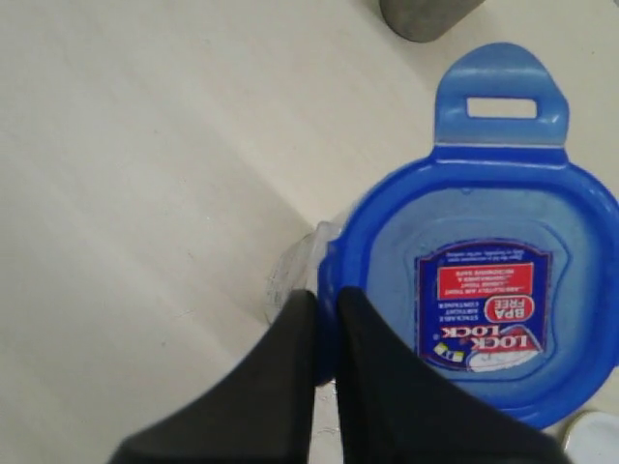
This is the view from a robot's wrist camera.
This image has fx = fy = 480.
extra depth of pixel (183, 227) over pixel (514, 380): 17.4 centimetres
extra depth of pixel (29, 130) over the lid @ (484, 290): 16.0 centimetres
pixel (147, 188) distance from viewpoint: 29.8 centimetres
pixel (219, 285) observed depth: 29.9 centimetres
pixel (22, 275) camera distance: 27.0 centimetres
